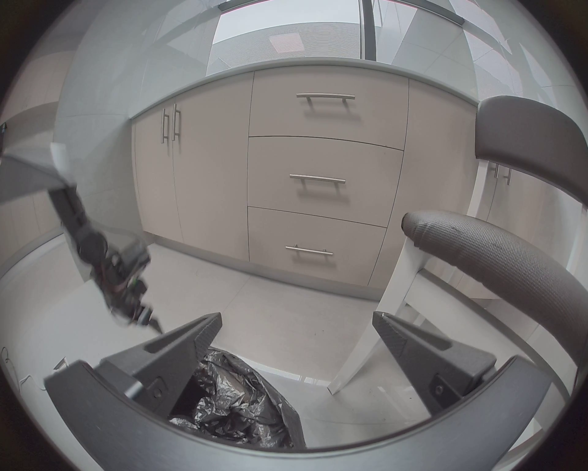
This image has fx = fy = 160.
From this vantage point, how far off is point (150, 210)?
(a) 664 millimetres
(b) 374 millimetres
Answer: a
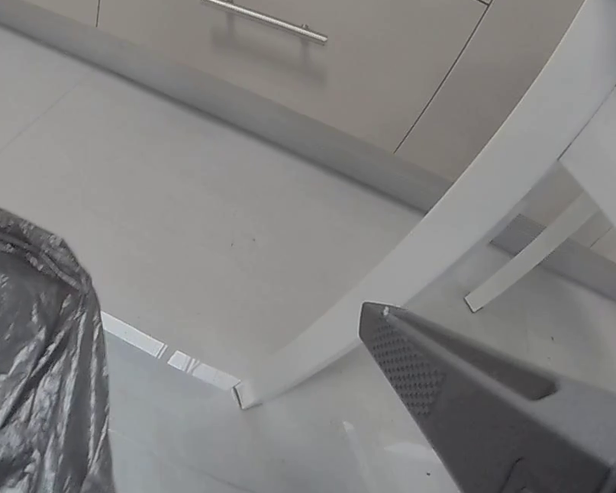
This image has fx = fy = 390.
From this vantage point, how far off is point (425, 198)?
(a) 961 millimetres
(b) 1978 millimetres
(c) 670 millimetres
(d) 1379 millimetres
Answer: c
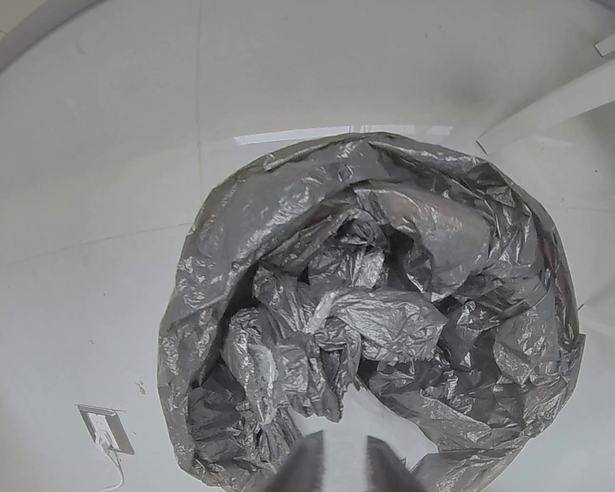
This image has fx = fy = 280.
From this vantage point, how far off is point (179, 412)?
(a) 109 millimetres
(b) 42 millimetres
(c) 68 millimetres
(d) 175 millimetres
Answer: a
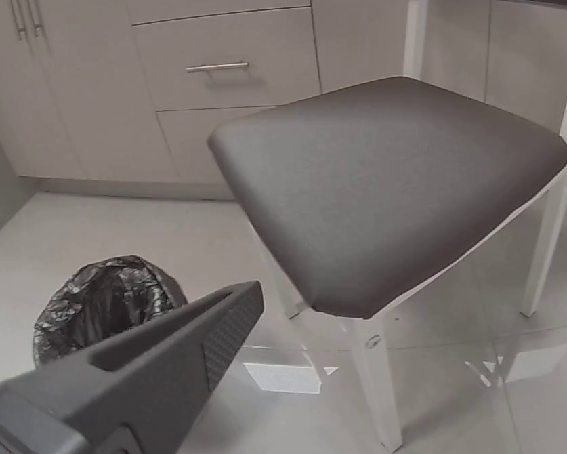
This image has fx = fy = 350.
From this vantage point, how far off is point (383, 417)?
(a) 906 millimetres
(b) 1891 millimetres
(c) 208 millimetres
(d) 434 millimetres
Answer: d
